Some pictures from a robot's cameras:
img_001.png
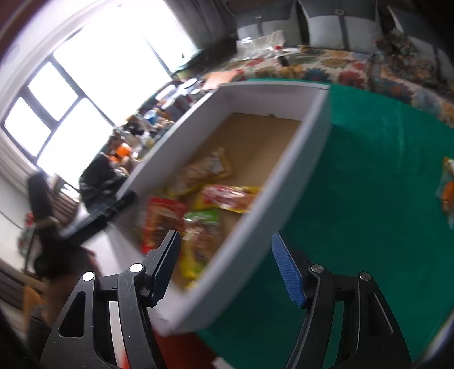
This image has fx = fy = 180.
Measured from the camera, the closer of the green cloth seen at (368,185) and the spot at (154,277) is the spot at (154,277).
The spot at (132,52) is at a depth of 190.0 cm.
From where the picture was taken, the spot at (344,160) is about 24.6 cm away.
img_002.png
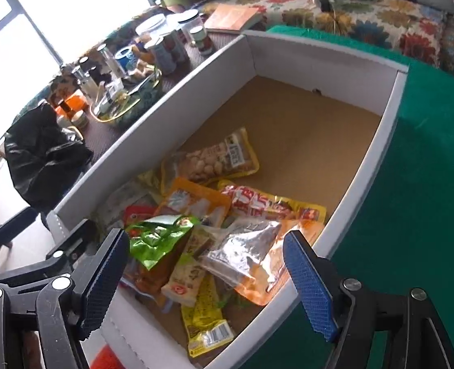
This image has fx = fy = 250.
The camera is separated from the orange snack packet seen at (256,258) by 27.0 cm.
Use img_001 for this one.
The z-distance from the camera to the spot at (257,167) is 32.2 cm.
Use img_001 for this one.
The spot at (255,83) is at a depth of 34.4 cm.
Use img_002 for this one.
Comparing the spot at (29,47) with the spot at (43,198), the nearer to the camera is the spot at (43,198).
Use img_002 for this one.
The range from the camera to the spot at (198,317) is 26.7 cm.
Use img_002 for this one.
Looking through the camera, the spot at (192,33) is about 68.0 cm away.
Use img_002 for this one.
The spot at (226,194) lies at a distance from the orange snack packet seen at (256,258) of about 9.6 cm.
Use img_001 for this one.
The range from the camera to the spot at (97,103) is 193.6 cm.
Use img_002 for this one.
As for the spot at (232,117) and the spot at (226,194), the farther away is the spot at (232,117).
